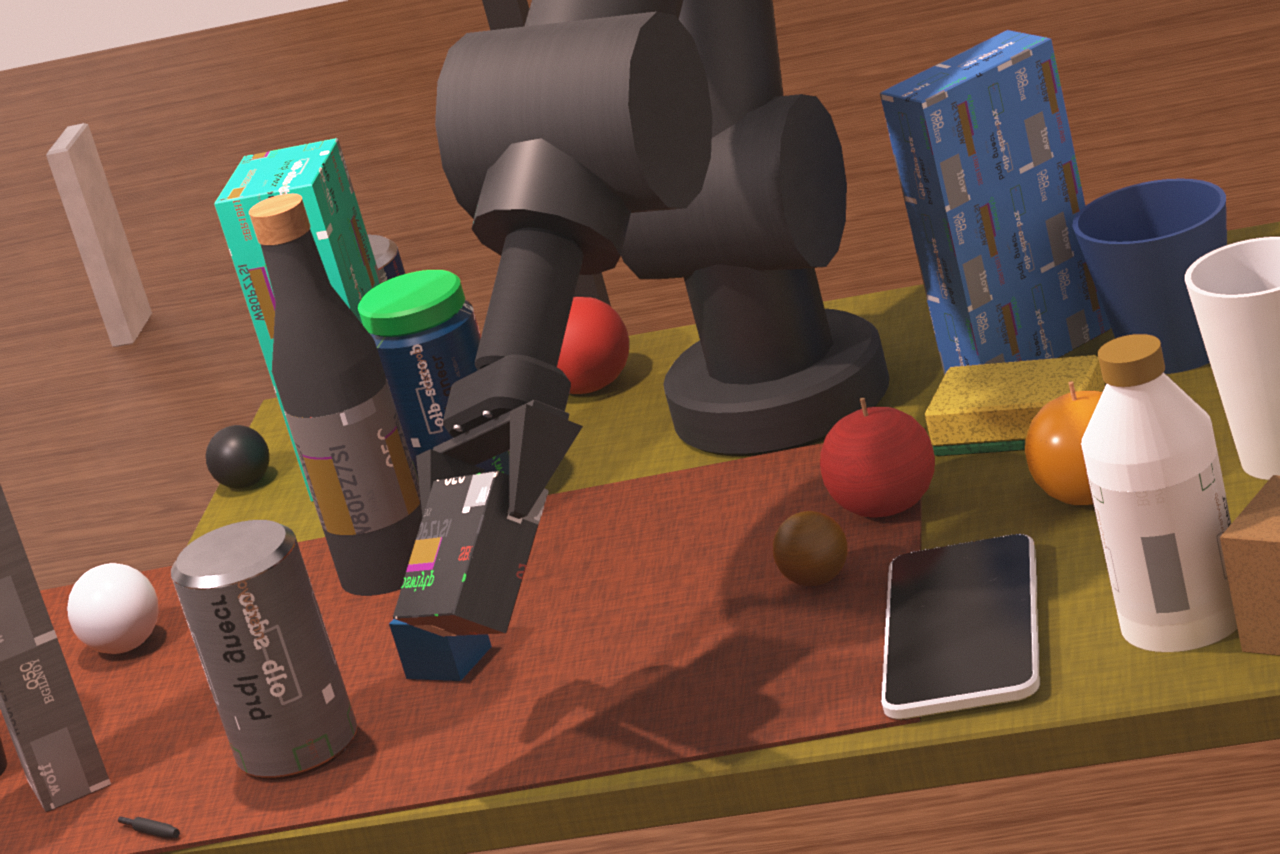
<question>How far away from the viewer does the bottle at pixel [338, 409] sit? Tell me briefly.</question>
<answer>About 5.9 ft from the camera.</answer>
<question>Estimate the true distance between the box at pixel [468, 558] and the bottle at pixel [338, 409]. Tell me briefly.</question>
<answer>About 0.9 ft apart.</answer>
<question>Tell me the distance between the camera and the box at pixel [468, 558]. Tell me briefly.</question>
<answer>5.1 ft, roughly.</answer>
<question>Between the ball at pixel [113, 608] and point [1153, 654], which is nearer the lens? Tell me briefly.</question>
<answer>Point [1153, 654], I think.</answer>
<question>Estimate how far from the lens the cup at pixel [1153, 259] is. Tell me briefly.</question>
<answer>Roughly 6.0 ft from the viewpoint.</answer>
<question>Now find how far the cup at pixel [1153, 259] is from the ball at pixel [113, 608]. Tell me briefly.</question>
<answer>That's roughly 2.0 ft.</answer>
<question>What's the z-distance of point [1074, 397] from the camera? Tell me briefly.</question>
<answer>Estimated at 5.7 ft.</answer>
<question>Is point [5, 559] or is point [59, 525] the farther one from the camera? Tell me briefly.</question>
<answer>Looks like point [59, 525].</answer>
